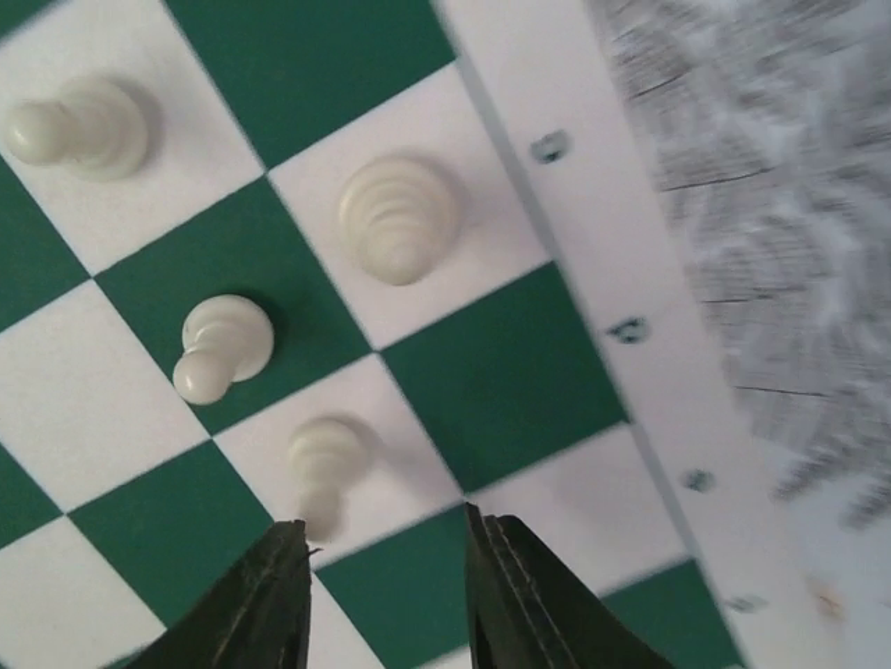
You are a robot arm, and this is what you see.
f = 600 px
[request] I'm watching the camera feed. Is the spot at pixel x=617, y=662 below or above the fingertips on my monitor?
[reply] below
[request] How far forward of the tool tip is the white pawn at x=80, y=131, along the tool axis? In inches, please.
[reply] about 0.6 in
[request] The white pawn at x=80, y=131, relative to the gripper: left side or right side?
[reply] left
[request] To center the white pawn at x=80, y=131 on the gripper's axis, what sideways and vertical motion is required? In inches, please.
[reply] left 1.8 in / up 2.4 in
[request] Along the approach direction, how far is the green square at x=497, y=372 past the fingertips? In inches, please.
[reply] about 1.1 in
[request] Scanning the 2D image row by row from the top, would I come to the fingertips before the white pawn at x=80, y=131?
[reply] no
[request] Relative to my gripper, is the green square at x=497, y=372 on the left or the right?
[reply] right
